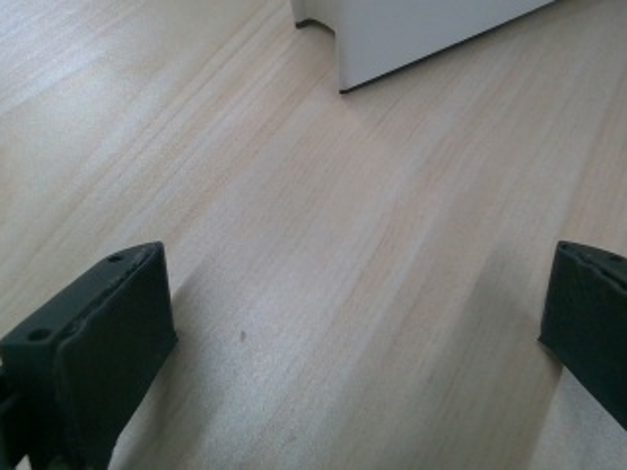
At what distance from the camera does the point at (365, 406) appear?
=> around 9.3 centimeters
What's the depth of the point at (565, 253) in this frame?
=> around 7.7 centimeters
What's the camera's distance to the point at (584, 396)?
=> around 9.3 centimeters
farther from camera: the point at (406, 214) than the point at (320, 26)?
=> nope
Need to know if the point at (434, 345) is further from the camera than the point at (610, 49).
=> nope
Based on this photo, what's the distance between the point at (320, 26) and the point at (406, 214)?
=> around 8.2 centimeters
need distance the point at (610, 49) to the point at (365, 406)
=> around 14.9 centimeters
